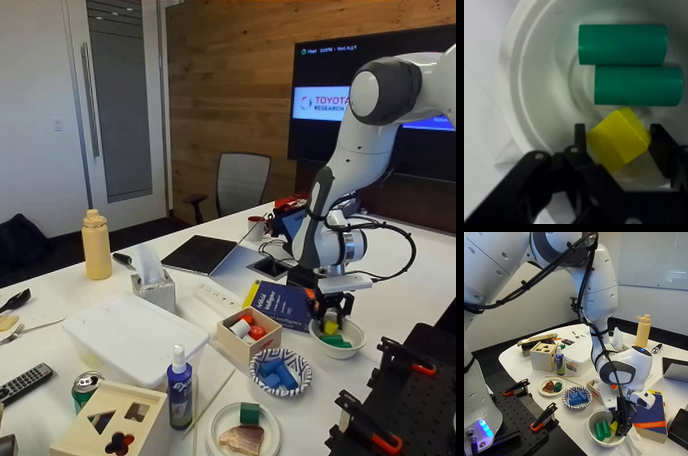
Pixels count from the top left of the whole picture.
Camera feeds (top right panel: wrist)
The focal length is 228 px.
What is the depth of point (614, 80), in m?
0.16
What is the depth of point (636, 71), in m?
0.16
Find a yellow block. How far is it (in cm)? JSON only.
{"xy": [620, 139], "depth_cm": 14.9}
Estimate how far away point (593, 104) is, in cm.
18.7
